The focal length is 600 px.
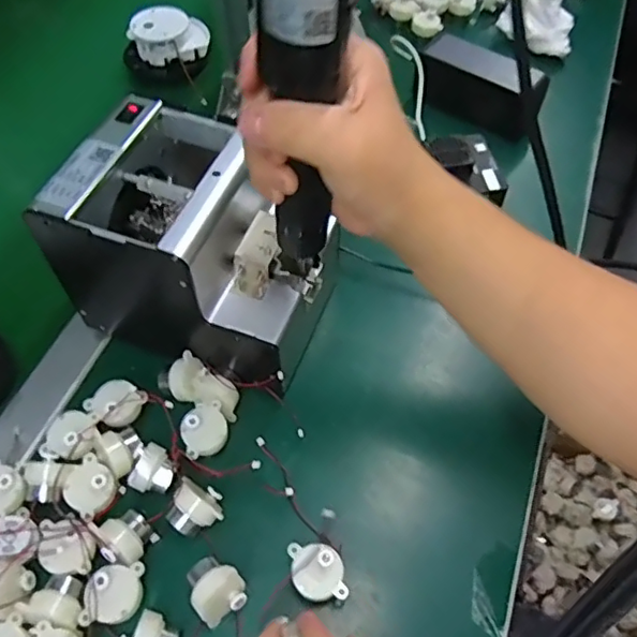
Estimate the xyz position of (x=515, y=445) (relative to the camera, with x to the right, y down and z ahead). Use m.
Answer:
(0.147, 0.095, 0.446)

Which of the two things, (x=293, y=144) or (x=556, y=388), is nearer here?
(x=293, y=144)

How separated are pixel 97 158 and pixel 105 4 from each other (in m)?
0.699

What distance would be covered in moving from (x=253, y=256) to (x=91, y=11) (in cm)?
75.2

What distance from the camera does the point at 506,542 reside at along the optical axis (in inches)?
16.09

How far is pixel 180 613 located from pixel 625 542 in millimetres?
759

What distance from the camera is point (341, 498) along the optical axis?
422 millimetres

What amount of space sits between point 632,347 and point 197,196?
0.280 metres

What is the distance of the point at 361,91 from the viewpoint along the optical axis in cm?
30.1

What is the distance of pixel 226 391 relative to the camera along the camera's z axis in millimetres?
437

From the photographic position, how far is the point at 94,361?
0.467 m

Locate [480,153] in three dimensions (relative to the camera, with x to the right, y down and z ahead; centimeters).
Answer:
(15.1, -15.3, 55.5)

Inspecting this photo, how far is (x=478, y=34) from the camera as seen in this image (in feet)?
2.386

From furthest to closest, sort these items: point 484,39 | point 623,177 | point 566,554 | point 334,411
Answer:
point 623,177
point 566,554
point 484,39
point 334,411

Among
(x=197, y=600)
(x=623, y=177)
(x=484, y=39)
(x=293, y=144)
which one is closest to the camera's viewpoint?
(x=293, y=144)

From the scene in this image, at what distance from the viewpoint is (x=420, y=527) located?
1.353 feet

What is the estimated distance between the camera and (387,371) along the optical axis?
0.475m

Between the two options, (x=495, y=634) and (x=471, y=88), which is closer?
(x=495, y=634)

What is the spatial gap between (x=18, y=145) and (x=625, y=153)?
1.235 m

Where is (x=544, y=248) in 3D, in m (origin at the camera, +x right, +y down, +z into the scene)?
(0.133, -0.041, 0.352)

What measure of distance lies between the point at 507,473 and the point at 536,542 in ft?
1.841

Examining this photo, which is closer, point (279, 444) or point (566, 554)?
point (279, 444)

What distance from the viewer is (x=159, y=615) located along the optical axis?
365 millimetres
